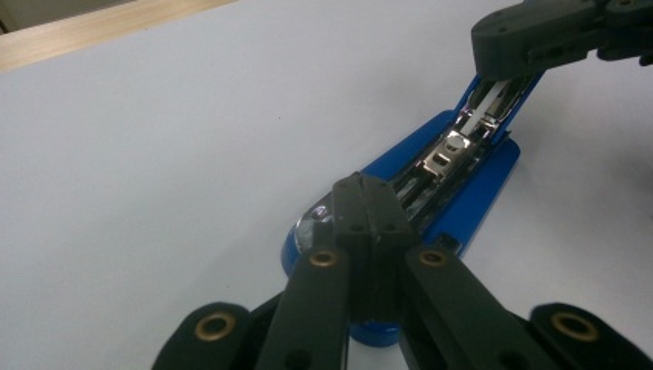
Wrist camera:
is the surface at (33, 39) behind the surface at (558, 43) depth-wise
[a] No
[b] Yes
Answer:
[b] Yes
Which of the surface at (185, 255) and the surface at (307, 187) is at the front, depth-wise?
[a] the surface at (185, 255)
[b] the surface at (307, 187)
Answer:
[a] the surface at (185, 255)
The surface at (379, 190) or the surface at (14, 165): which one is nearer the camera?
[a] the surface at (379, 190)
[b] the surface at (14, 165)
Answer:
[a] the surface at (379, 190)
distance the surface at (307, 187) and the surface at (14, 165)
[a] 3.0 in
[b] 5.4 in
Answer:
[b] 5.4 in
Based on this photo, what's the distance between the surface at (558, 43) and the surface at (379, 190)?
[a] 5.9 in
[b] 3.6 in
[c] 2.2 in
Answer:
[b] 3.6 in
